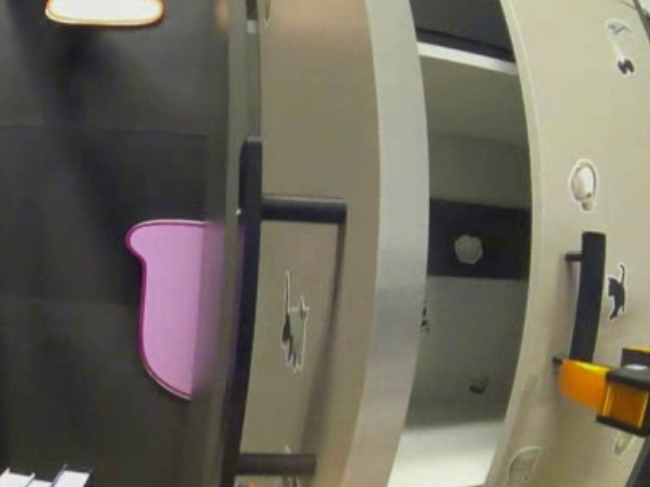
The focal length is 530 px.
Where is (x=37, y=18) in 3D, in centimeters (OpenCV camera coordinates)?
(-38.2, -39.0, 60.2)

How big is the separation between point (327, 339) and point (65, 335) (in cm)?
56.9

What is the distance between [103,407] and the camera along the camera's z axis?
2.075ft

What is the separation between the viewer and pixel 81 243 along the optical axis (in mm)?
621

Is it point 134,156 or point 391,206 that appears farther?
point 134,156

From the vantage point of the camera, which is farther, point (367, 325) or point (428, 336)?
point (428, 336)

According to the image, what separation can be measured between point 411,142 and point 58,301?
2.017 feet

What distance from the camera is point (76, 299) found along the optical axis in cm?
61.9

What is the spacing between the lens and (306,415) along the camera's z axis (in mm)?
181

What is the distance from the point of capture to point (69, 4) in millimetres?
602

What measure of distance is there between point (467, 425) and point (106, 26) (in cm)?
79.0

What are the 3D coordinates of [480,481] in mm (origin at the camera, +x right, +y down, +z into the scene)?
(182, 256, 459)

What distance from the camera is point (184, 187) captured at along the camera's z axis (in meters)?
0.665

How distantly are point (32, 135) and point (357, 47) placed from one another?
61.0 centimetres

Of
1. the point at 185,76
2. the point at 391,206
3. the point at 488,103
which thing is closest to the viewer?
the point at 391,206

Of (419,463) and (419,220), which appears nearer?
(419,220)

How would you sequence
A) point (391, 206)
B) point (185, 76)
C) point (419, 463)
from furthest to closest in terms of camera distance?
1. point (185, 76)
2. point (419, 463)
3. point (391, 206)

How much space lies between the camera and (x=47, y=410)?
602 millimetres

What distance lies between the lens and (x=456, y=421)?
653 millimetres

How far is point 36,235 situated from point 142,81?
287mm

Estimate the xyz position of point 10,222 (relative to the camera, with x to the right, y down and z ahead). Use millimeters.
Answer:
(-410, -36, 586)

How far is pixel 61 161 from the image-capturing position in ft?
2.010

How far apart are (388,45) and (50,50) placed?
66.1 cm
